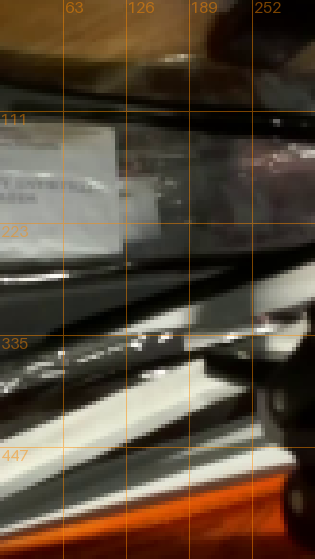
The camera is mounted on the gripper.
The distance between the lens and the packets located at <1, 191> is 15.8 cm.
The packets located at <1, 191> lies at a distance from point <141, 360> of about 5.9 cm.
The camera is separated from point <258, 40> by 15.0 cm.
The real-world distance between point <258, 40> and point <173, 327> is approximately 7.8 cm.
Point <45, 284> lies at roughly 15.8 cm from the camera.
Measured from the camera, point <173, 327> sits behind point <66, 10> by 2.2 cm.
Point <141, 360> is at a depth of 16.4 cm.
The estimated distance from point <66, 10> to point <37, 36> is 1.2 cm.
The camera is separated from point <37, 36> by 15.1 cm.
